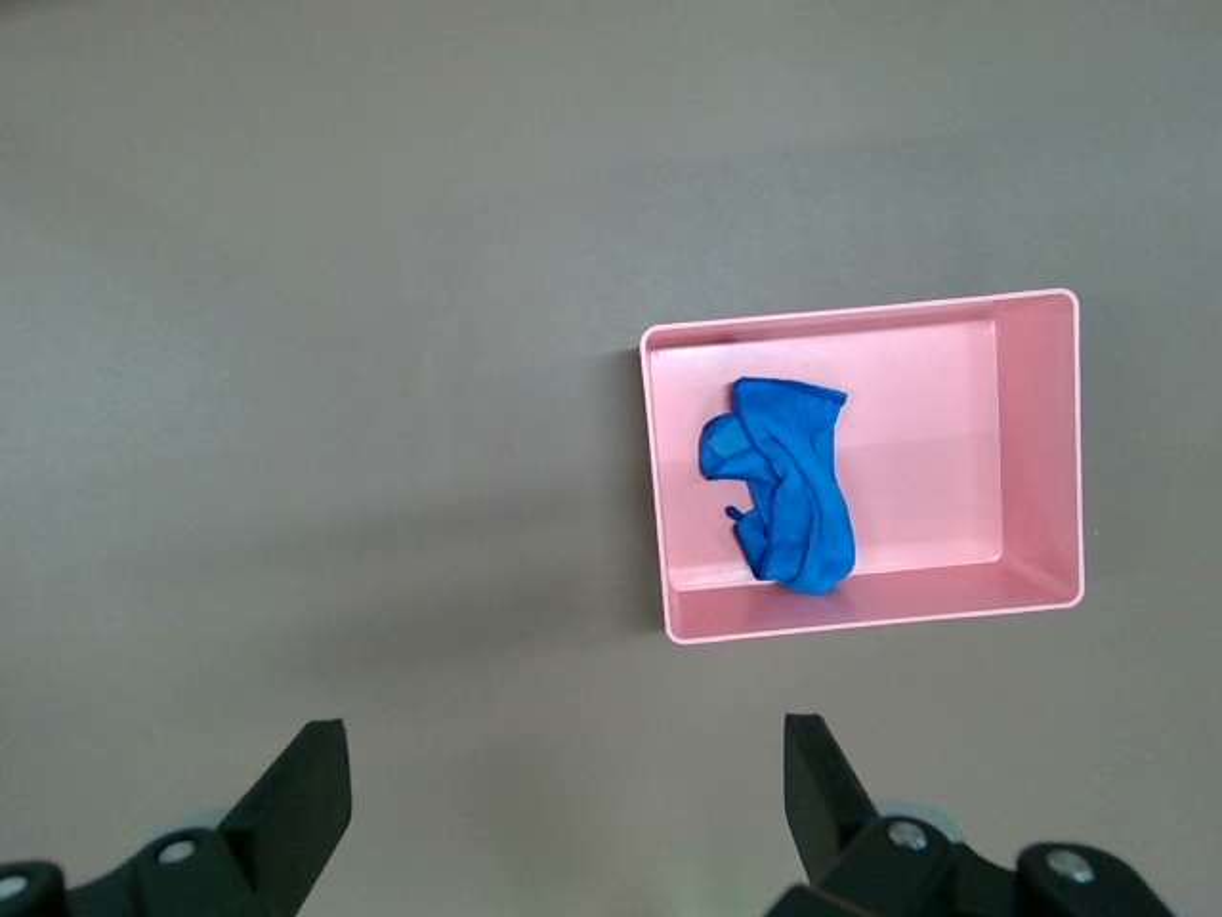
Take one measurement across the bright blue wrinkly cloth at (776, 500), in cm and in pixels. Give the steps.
Real span ≈ 17.1 cm
Edge pixels: (770, 379), (781, 583)
Span in pixels = √((781 - 770)² + (583 - 379)²) = 204 px
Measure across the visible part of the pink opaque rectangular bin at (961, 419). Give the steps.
Real span ≈ 33.0 cm
Edge pixels: (654, 486), (1080, 447)
Span in pixels = √((1080 - 654)² + (486 - 447)²) = 428 px
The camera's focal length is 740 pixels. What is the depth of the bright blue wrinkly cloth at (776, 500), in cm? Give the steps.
Depth = focal length × real span / span in pixels = 740 × 17.1 / 204 = 62.0 cm
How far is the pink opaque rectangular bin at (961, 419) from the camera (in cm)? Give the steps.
Depth = focal length × real span / span in pixels = 740 × 33.0 / 428 = 57.1 cm
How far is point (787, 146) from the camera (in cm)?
61.0
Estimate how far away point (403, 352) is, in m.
0.632
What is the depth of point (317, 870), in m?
0.135
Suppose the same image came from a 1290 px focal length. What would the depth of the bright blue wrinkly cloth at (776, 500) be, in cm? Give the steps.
Depth = focal length × real span / span in pixels = 1290 × 17.1 / 204 = 108.1 cm
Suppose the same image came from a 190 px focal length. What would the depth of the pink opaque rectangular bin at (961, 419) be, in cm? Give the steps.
Depth = focal length × real span / span in pixels = 190 × 33.0 / 428 = 14.6 cm
